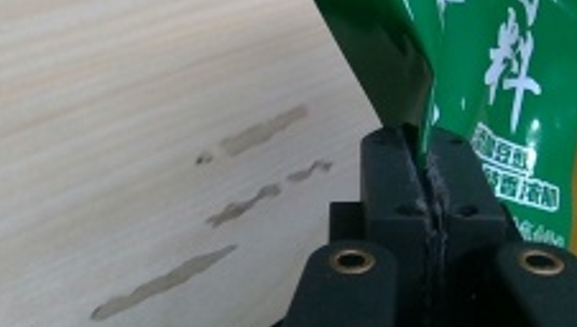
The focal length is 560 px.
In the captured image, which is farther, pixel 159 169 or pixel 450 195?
pixel 159 169

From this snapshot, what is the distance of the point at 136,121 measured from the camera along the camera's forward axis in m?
0.22

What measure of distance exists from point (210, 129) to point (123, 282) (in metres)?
0.07

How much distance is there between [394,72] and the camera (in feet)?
0.38

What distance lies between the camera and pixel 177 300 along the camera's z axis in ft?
0.60

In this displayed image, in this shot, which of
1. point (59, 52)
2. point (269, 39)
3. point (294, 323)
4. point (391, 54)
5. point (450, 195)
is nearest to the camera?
point (294, 323)

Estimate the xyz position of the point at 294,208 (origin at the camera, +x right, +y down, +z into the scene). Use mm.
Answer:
(3, 16, 206)

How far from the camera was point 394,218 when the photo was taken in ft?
0.26

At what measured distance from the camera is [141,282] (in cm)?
18.4

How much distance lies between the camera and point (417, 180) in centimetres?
9.0

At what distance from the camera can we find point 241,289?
0.19 meters

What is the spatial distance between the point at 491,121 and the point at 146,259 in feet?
0.39

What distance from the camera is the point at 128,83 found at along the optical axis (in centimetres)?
22.5

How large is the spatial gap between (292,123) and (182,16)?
0.236 ft

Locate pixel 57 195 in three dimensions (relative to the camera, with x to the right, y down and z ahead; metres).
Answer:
(-0.076, 0.010, 0.196)

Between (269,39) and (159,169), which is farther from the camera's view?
(269,39)

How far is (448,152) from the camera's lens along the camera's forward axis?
99 millimetres

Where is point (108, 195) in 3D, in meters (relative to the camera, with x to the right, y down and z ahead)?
(-0.060, 0.011, 0.198)

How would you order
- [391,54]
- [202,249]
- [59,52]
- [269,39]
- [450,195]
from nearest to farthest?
[450,195]
[391,54]
[202,249]
[59,52]
[269,39]

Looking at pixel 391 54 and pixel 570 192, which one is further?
pixel 570 192

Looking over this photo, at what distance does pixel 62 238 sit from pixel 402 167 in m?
0.13

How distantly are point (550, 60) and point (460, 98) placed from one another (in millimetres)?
35
